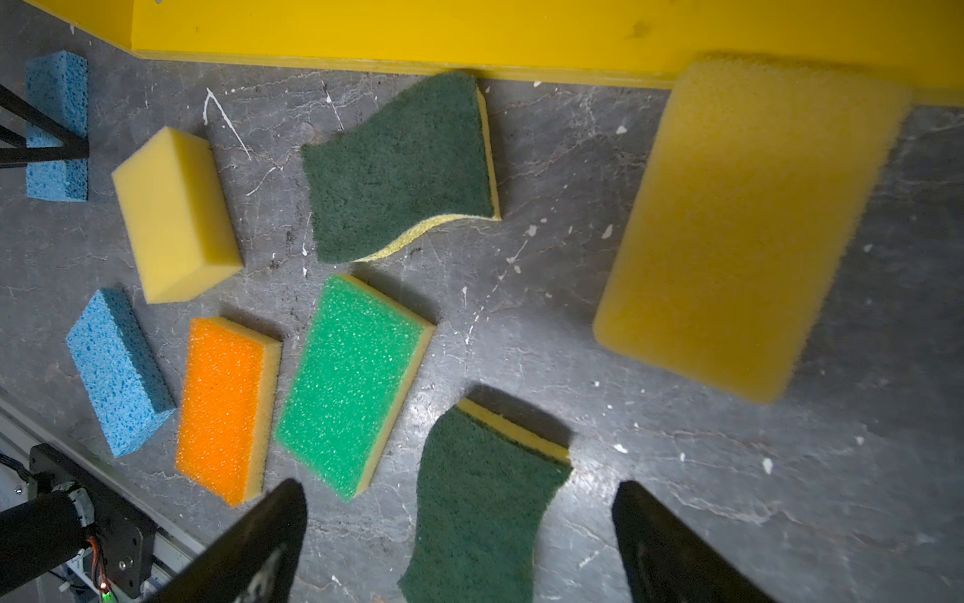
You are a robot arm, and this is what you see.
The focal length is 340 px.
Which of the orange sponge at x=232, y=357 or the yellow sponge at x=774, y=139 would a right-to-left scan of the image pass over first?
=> The yellow sponge
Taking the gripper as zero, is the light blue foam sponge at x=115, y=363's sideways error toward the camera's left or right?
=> Left
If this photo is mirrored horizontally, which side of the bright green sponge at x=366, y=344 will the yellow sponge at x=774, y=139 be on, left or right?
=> Left
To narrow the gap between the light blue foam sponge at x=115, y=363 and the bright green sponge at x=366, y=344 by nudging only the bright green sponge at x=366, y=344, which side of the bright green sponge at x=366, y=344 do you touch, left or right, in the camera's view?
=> Right
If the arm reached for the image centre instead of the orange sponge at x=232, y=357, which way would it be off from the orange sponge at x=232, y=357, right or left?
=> Right
